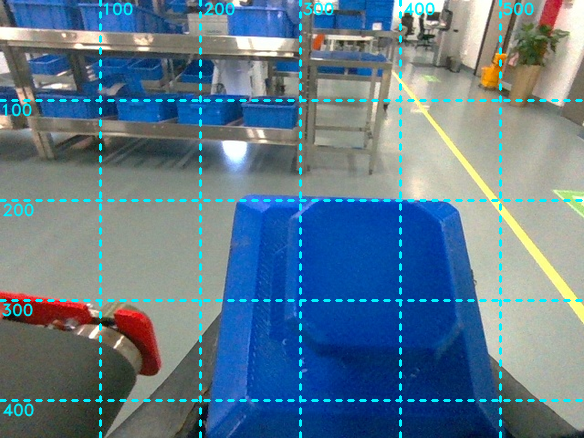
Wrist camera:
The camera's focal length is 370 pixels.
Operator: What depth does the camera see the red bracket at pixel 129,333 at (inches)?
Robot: Roughly 15.7 inches
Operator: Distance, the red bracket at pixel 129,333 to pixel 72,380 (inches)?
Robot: Roughly 3.0 inches
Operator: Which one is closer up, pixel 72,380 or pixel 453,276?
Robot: Pixel 453,276
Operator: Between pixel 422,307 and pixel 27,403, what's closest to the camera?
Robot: Pixel 422,307
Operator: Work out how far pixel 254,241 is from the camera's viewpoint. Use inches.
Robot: Roughly 2.6 inches
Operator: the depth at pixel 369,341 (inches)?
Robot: Roughly 2.3 inches
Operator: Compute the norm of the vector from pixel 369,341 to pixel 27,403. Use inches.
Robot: Roughly 14.1 inches
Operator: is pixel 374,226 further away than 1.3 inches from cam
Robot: Yes
